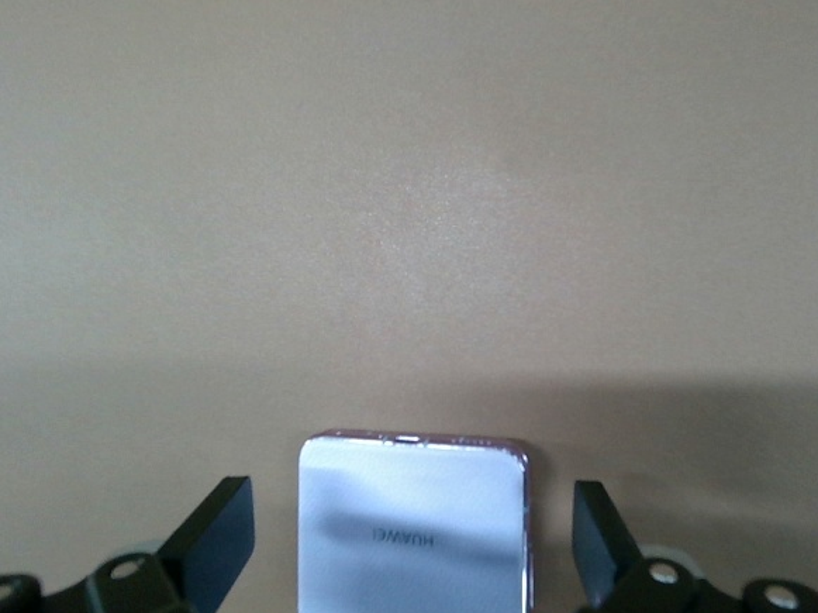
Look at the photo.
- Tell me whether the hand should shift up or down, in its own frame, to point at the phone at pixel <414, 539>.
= down
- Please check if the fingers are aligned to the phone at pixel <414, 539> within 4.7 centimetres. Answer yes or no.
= yes
